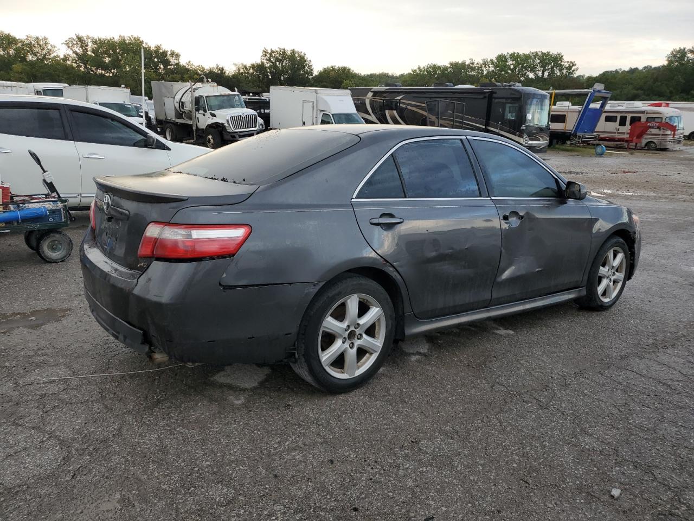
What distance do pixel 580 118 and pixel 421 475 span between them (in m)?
37.0

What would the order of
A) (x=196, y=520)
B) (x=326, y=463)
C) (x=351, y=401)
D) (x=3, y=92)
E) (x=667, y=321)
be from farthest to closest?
(x=3, y=92) → (x=667, y=321) → (x=351, y=401) → (x=326, y=463) → (x=196, y=520)

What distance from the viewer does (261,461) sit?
8.75 feet

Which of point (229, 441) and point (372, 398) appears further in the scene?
point (372, 398)

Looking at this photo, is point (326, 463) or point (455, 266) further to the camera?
point (455, 266)

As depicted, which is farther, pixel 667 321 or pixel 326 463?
pixel 667 321

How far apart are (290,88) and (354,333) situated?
23.2 meters

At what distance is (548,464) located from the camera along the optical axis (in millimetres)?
2754

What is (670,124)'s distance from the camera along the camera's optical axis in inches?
1396

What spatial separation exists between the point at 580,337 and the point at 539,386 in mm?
1118

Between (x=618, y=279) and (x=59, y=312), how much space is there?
194 inches

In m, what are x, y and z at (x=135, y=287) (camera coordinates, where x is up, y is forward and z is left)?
(-0.14, 2.87, 1.10)

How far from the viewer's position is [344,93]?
23.9m

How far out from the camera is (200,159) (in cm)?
395

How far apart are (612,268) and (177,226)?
4030mm

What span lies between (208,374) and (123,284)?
0.89 m

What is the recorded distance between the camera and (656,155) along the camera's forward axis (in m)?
32.5

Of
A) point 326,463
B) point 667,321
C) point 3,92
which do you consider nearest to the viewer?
point 326,463

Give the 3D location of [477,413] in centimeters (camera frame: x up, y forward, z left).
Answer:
(-89, 320, -76)

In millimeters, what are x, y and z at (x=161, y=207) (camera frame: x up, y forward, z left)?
(277, 2863, 963)

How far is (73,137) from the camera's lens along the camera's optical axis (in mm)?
7227

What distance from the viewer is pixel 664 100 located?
79.4m

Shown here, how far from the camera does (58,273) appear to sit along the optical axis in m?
5.64
